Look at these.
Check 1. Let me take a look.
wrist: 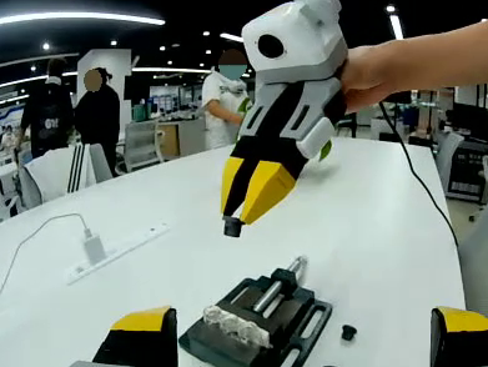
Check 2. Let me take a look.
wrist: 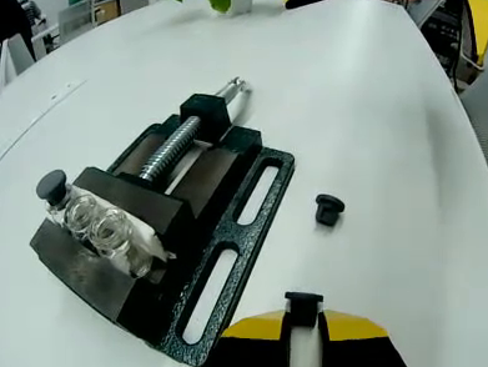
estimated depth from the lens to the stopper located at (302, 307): 116 mm
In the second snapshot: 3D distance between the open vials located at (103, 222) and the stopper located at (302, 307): 101 mm
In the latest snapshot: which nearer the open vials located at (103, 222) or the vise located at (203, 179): the open vials
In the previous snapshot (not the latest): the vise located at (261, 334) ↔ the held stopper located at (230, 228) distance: 118 mm
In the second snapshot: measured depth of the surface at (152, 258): 113 mm
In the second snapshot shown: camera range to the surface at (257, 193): 173 mm
